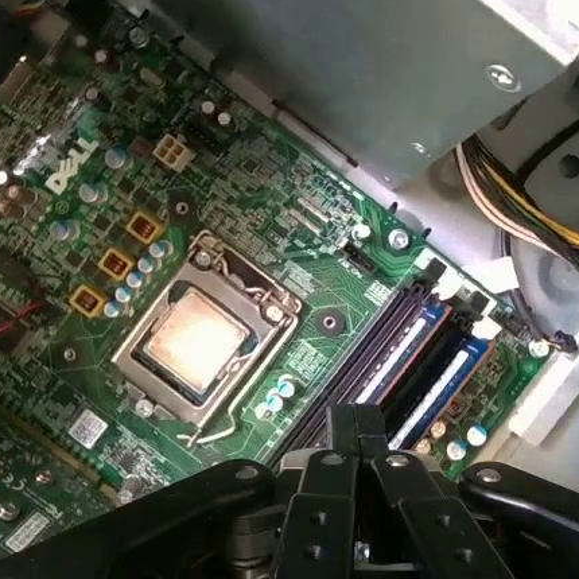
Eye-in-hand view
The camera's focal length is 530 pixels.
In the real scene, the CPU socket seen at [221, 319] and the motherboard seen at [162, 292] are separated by 2.6 cm, point to point.
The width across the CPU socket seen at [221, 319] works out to 5.1 cm.
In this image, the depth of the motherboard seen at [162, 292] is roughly 21.1 cm.
